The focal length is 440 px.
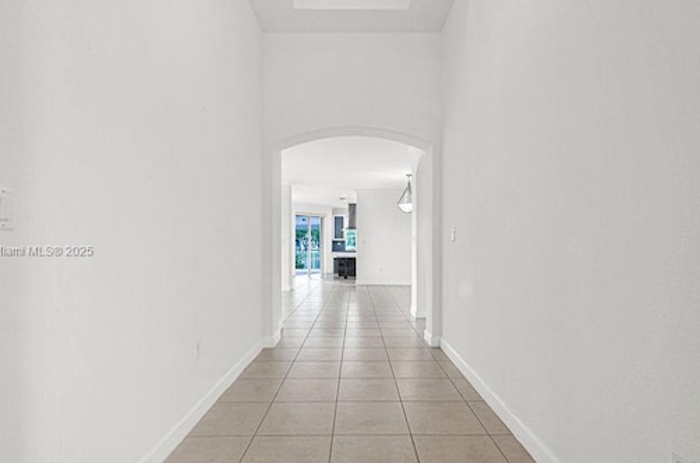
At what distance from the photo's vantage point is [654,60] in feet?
4.26

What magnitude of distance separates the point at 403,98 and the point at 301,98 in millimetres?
1032

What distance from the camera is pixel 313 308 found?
24.0ft

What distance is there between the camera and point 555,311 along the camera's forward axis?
1.89m

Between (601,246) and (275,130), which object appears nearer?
(601,246)

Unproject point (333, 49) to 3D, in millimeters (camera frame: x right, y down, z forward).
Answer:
(-159, -1839, 4514)

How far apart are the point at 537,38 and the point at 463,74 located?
147cm

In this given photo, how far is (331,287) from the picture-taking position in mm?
11039

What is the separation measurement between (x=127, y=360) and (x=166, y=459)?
66 cm

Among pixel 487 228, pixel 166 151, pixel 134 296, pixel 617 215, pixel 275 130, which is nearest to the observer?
pixel 617 215

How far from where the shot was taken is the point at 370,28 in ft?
14.6

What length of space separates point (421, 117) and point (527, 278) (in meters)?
2.66

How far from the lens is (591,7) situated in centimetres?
166

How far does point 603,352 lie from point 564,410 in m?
0.43

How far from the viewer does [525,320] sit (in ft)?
7.31

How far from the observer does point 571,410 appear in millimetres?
1737

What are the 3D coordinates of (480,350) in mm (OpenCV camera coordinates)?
(930, 852, 3047)

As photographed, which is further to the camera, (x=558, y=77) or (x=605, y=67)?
(x=558, y=77)

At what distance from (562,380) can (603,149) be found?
96cm

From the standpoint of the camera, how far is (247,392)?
10.1 feet

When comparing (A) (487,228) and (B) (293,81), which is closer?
(A) (487,228)

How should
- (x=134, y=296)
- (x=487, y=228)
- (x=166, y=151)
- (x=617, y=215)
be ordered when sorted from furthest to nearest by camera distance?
(x=487, y=228)
(x=166, y=151)
(x=134, y=296)
(x=617, y=215)

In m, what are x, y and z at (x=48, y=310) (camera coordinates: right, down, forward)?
(-0.94, 0.25, 1.36)
